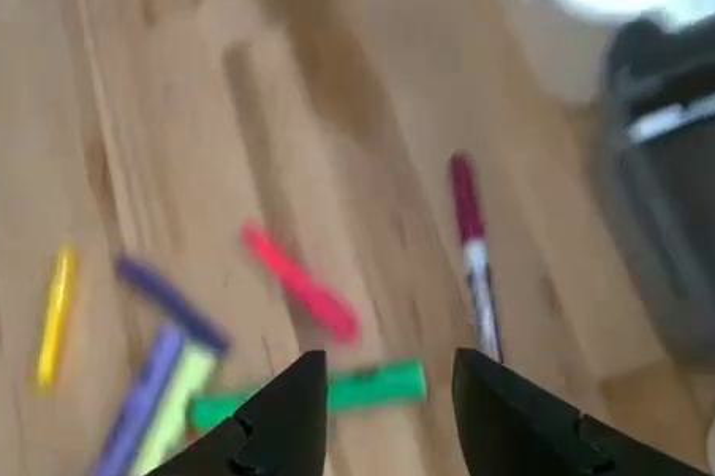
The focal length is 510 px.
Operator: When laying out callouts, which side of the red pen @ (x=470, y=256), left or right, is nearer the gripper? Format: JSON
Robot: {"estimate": "left"}
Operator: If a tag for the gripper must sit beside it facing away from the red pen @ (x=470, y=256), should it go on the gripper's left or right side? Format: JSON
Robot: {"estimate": "left"}
